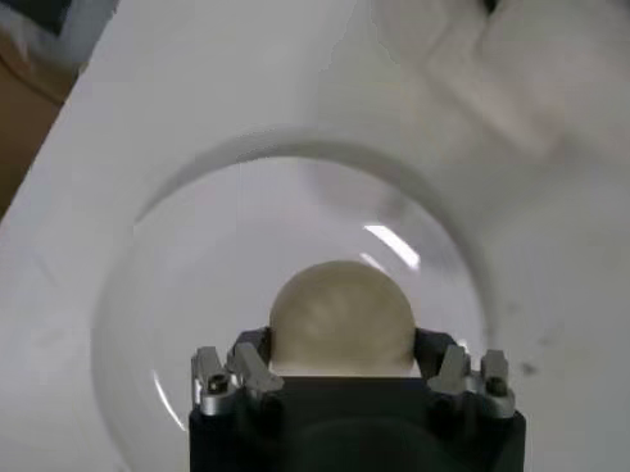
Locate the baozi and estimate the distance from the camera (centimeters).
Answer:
[340, 316], 21.2 centimeters

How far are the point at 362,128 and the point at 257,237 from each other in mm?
123

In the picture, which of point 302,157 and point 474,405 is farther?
point 302,157

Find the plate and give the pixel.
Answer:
(178, 321)

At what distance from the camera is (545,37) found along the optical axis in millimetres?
153

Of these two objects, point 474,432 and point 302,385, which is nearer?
point 474,432

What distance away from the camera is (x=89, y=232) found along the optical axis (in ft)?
1.142

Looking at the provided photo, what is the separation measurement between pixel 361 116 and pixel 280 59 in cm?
7.8

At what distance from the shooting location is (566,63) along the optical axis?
0.508 feet

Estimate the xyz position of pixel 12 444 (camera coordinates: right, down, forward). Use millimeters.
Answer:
(-257, 177, 361)

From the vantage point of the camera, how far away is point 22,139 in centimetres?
99.6

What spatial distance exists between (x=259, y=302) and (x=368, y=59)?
0.215 m

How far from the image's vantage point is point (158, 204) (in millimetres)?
347

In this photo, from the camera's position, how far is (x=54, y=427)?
1.185ft

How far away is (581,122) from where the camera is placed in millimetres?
162

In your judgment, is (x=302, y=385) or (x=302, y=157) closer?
(x=302, y=385)

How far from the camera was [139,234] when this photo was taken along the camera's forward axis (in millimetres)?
324

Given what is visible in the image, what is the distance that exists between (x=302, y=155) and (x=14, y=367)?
0.297 m

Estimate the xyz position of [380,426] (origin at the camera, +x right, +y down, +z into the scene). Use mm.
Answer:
(21, 61, 135)
